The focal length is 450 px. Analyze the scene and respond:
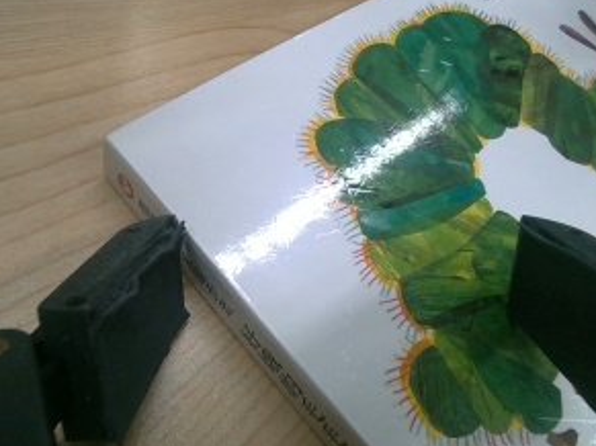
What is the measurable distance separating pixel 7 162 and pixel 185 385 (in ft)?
0.229

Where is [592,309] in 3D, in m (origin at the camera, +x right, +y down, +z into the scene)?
(0.049, 0.014, 0.072)

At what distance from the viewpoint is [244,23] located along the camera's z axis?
0.173 meters

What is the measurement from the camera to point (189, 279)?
0.339 ft

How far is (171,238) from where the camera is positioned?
81 mm

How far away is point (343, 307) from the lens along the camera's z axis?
3.45 inches

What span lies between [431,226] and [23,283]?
91 millimetres

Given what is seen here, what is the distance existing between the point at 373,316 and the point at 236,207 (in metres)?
0.035

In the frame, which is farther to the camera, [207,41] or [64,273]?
[207,41]

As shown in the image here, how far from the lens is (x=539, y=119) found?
0.467ft

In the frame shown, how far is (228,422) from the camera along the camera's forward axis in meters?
0.095

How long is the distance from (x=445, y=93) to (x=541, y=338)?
7.8cm

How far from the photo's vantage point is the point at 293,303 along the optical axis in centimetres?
9.7

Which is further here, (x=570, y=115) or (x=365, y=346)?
(x=570, y=115)

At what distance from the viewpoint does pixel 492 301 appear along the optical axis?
97mm

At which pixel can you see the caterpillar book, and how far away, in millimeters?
(379, 176), 105 millimeters

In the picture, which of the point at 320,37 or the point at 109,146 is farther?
the point at 320,37

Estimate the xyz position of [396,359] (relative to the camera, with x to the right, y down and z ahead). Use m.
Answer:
(0.019, 0.026, 0.085)
